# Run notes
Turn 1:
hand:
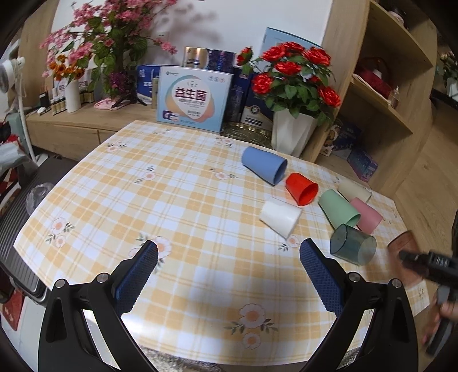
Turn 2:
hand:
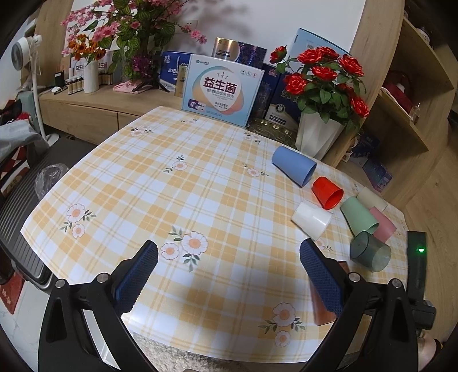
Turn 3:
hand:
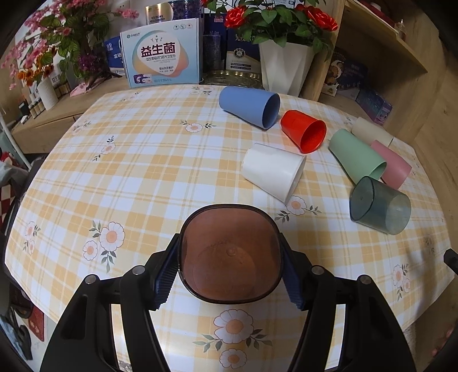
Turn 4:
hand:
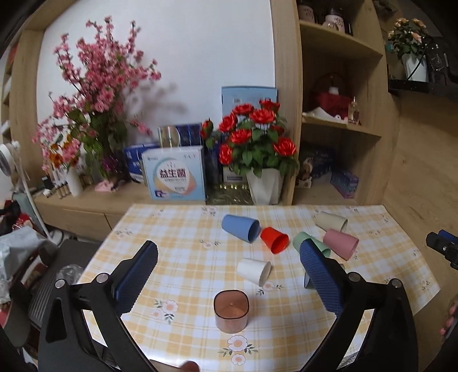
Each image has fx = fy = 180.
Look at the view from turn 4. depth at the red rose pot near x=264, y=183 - 666mm.
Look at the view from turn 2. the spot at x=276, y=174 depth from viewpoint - 432mm.
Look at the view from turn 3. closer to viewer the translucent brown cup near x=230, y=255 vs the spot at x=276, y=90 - The translucent brown cup near x=230, y=255.
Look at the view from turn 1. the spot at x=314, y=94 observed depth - 410mm.
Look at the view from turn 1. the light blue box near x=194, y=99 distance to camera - 589mm.
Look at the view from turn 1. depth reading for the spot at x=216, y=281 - 231mm.
